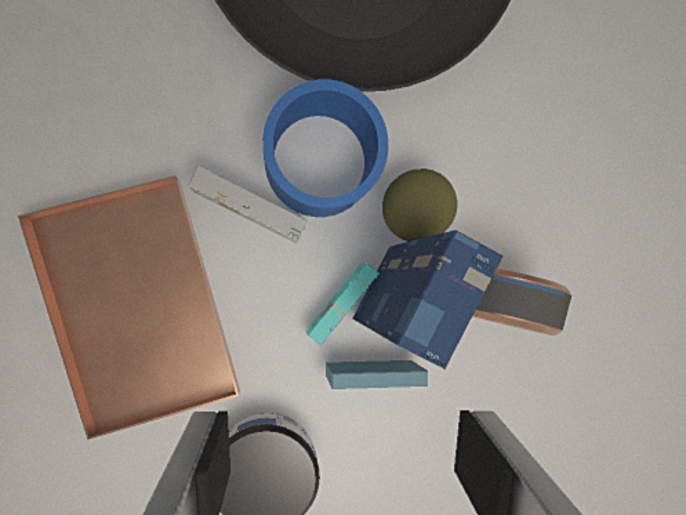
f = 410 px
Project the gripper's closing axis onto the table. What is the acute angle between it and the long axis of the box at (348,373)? about 1°
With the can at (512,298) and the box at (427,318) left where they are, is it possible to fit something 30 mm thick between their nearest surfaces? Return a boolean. false
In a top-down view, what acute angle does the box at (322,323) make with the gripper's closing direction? about 51°
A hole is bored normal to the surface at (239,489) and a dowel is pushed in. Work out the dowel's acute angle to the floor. about 90°
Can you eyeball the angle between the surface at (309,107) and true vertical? about 0°
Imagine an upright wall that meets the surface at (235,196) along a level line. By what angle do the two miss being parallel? about 90°
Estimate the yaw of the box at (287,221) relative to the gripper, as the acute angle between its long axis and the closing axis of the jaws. about 26°
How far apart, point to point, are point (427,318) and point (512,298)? about 91 mm
